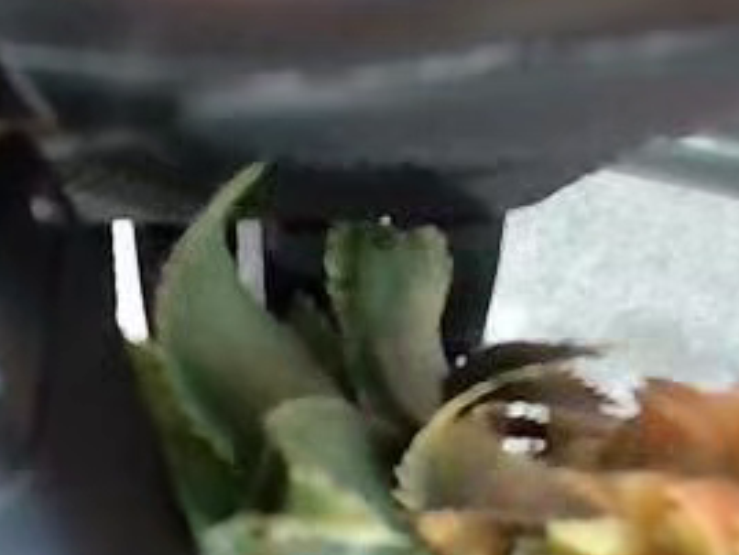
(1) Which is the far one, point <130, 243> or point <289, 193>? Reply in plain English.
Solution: point <130, 243>
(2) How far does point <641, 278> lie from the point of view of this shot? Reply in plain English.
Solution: 27.2 inches or so.
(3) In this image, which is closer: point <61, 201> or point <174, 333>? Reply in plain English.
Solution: The nearer one is point <61, 201>.
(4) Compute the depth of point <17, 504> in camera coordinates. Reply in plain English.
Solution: Looks like 2.1 inches.
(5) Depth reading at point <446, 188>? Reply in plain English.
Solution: 3.2 inches or so.
